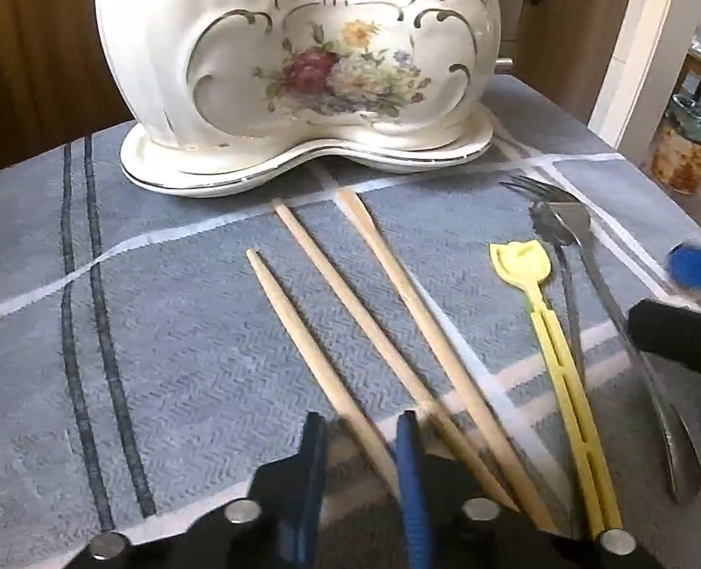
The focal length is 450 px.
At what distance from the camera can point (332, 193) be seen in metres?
0.21

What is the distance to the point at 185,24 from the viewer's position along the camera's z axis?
0.12 meters

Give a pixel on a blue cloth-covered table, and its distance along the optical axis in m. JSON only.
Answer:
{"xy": [24, 367], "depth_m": 0.133}

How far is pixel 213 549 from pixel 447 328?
0.380 feet

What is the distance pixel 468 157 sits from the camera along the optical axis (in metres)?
0.20

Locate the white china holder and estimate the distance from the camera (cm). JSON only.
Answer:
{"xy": [290, 35], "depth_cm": 14.0}

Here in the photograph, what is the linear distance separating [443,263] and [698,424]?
0.13 metres

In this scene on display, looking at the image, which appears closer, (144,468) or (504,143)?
(144,468)

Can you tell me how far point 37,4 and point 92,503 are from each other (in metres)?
0.48

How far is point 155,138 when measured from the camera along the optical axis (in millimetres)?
170

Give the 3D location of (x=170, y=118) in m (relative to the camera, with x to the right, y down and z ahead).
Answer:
(-0.070, -0.066, 0.155)

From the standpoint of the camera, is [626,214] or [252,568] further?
[626,214]

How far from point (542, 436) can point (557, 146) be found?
204 mm

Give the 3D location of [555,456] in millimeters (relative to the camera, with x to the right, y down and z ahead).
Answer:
(66, 55, 125)

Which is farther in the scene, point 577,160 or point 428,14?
point 577,160

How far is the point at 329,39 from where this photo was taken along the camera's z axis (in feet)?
0.49

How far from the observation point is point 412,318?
16.0 centimetres

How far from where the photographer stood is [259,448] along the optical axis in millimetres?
123

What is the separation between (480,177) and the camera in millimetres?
225
